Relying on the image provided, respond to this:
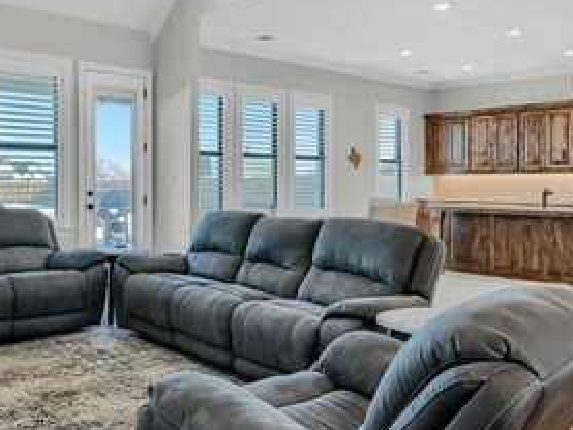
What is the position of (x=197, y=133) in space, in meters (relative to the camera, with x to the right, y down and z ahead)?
(-0.96, -0.87, 6.25)

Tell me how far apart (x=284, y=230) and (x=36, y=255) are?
2005 millimetres

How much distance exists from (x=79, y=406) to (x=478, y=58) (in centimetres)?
740

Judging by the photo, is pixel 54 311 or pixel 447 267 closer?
pixel 54 311

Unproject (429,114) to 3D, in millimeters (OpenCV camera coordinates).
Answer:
(2274, -1720, 10876)

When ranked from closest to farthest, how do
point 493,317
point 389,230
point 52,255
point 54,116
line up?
1. point 493,317
2. point 389,230
3. point 52,255
4. point 54,116

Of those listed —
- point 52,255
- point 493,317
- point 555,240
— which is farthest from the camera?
point 555,240

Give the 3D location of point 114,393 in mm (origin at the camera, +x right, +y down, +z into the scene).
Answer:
(-946, 980, 3196)

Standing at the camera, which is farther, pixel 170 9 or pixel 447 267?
pixel 447 267

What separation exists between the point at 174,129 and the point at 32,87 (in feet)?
5.19

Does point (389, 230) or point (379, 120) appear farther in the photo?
point (379, 120)

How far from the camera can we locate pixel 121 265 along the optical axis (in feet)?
14.6

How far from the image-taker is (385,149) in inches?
398

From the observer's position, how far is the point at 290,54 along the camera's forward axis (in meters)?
8.06

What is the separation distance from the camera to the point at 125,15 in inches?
241

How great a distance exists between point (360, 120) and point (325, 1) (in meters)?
4.00

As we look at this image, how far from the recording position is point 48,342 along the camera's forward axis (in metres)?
4.07

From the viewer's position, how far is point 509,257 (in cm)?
796

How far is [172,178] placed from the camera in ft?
20.9

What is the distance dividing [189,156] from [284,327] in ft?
10.9

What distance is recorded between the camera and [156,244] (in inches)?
261

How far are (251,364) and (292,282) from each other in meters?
0.68

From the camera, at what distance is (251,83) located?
786cm
